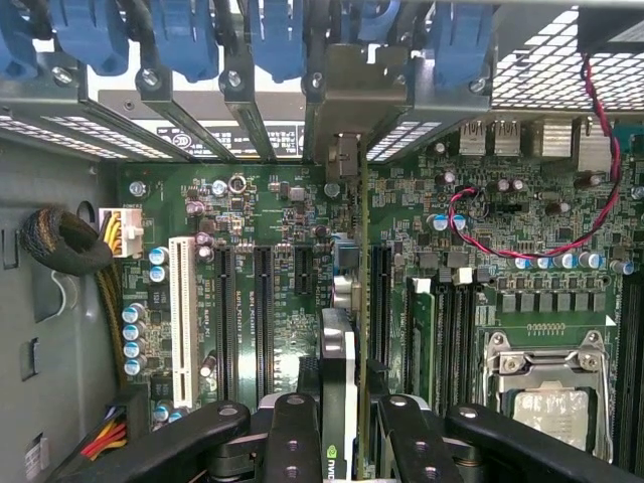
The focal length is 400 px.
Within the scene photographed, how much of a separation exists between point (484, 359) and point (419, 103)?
6.61 inches

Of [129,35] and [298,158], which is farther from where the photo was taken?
[298,158]

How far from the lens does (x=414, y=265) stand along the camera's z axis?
214 millimetres

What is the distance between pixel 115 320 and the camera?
0.664 feet

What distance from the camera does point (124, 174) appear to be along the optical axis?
0.663ft

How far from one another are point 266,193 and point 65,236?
0.092 meters

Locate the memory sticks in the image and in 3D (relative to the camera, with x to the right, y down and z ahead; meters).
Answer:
(423, 333), at (0.051, 0.044, 0.200)

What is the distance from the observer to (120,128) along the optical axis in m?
0.127

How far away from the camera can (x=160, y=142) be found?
0.511ft

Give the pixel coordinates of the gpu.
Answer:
(339, 357)

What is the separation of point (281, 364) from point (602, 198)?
19.9 centimetres

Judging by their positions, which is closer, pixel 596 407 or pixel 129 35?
pixel 129 35

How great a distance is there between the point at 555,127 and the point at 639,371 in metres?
0.152

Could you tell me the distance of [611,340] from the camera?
0.223 m

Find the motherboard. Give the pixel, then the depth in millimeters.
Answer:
(272, 216), 209 millimeters

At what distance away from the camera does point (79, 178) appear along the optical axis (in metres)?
0.181

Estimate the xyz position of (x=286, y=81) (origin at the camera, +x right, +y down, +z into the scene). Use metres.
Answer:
(-0.008, -0.040, 0.095)

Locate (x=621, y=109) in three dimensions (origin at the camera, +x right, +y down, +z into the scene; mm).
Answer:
(133, -61, 174)

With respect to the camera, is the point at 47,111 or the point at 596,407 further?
the point at 596,407

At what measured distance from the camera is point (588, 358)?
220 millimetres
